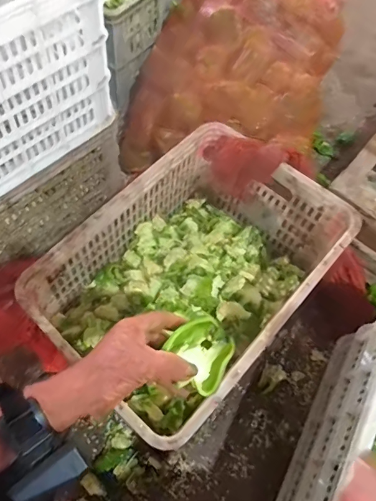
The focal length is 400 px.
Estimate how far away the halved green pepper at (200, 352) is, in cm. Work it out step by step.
Edges: (171, 332), (216, 389)
Actual span ≈ 7.9 cm
Apparent span = √((216 - 171)² + (389 - 332)²) = 73 px
Distance from the camera = focal length · actual span / apparent span = 400 · 7.9 / 73 = 43.3 cm
